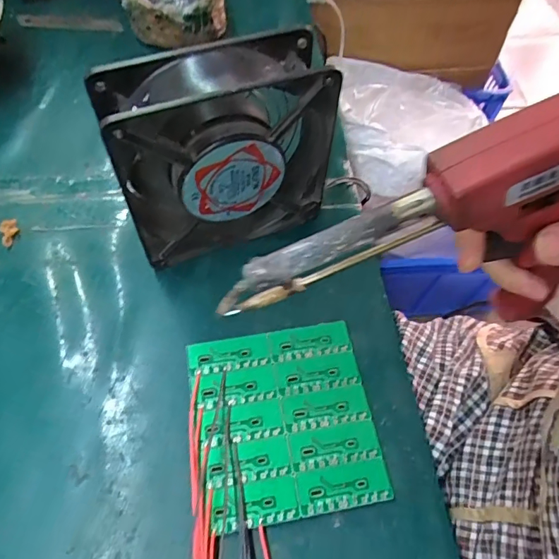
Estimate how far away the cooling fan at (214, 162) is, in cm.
26.9
